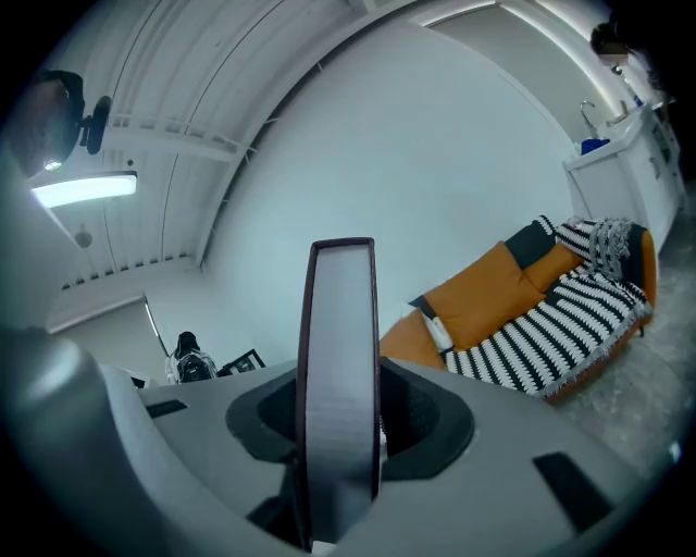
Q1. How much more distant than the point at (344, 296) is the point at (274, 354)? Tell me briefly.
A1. 1.80 m farther.

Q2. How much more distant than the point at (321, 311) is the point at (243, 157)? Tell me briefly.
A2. 1.19 m farther.

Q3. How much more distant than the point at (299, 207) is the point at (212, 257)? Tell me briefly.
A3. 0.78 m farther.

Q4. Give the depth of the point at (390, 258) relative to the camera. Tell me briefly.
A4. I'd say 1.07 m.

